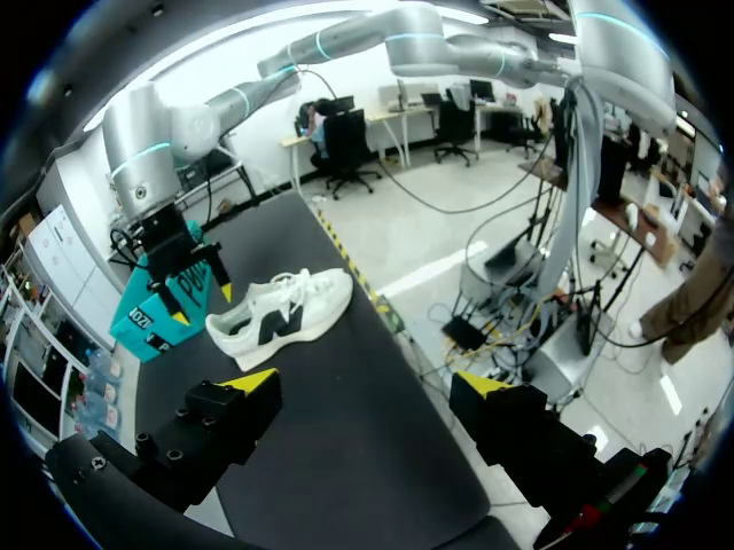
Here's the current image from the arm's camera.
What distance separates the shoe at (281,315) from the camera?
~40.1 cm
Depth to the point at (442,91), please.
~284.8 cm
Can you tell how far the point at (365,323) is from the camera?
~44.0 cm
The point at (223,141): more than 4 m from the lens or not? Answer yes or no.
no
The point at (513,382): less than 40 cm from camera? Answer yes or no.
no
